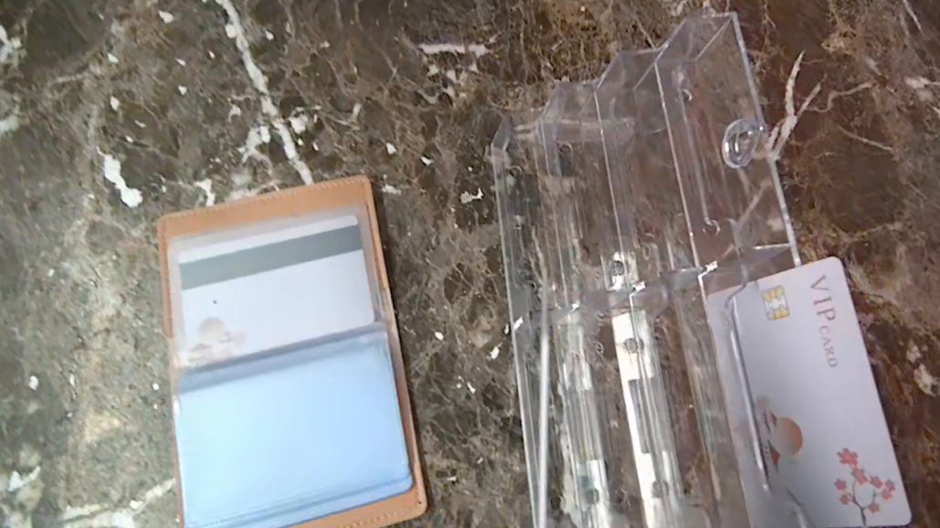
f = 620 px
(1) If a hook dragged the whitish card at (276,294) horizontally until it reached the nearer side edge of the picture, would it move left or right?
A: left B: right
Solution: A
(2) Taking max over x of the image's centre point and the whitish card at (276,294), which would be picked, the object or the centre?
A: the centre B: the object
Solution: A
